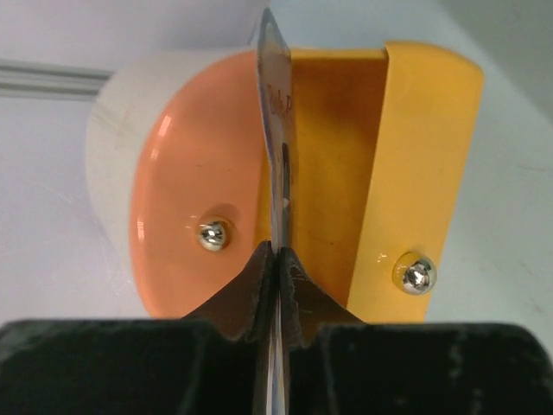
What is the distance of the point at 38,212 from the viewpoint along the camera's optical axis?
36.6 cm

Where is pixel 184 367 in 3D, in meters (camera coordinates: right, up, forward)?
(-0.009, -0.016, 0.036)

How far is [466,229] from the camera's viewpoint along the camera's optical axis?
312 mm

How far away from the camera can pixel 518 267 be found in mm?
281

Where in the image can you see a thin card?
(276, 130)

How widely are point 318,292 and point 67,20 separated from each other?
477 mm

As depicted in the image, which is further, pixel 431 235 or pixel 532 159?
pixel 532 159

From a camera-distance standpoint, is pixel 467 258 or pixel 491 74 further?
pixel 467 258

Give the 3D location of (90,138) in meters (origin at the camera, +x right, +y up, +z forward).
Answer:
(-0.157, 0.058, 0.315)

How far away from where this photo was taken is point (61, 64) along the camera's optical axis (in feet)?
1.513

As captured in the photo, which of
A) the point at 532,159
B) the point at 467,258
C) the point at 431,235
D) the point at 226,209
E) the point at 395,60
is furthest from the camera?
the point at 467,258

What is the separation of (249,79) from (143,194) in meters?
0.090

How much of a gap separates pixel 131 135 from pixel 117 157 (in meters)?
0.026

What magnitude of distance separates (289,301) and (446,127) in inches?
5.89

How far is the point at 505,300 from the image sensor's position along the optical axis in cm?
29.1

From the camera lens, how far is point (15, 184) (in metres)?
0.372

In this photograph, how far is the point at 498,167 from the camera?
28.6cm

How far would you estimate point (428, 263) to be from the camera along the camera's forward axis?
198 millimetres
